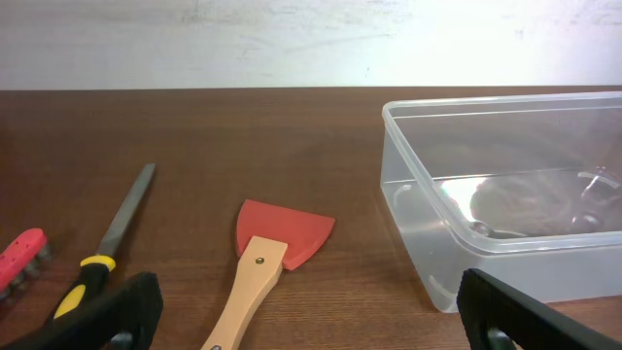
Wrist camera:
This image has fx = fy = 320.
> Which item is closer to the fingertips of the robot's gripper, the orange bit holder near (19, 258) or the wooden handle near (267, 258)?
wooden handle
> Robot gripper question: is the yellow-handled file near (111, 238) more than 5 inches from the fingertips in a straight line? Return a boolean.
True
